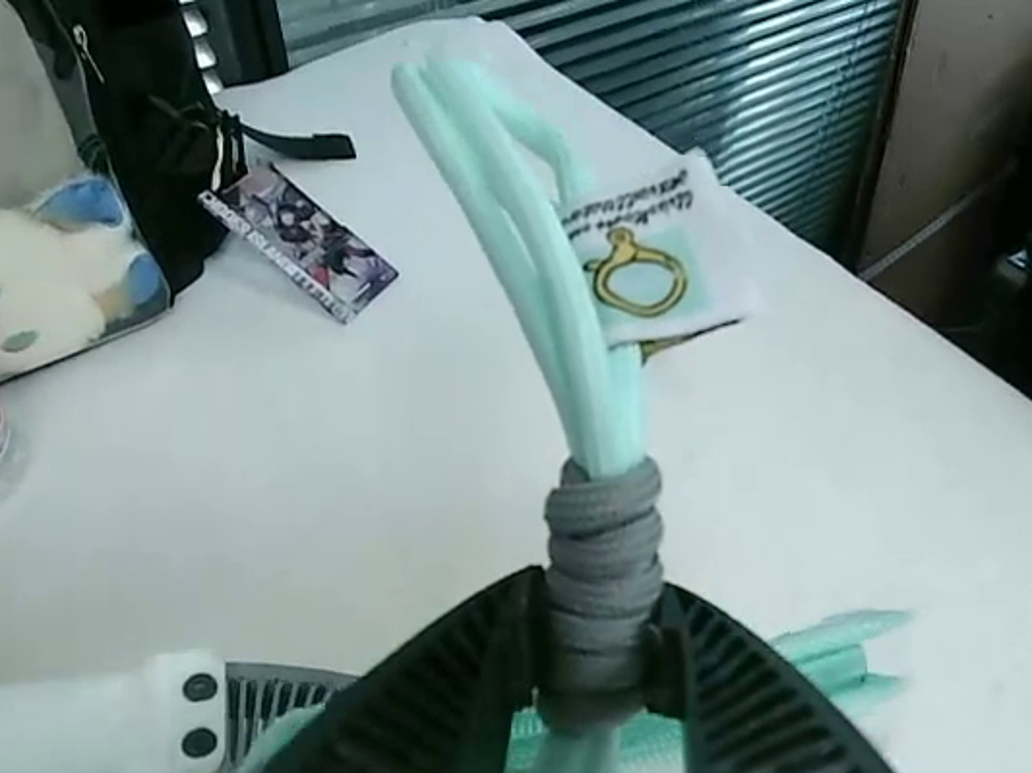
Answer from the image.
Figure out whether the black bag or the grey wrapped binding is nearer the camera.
The grey wrapped binding is in front.
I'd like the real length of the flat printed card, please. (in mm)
About 91 mm, I think.
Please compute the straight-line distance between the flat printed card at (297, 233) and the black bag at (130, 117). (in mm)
Roughly 90 mm in a straight line.
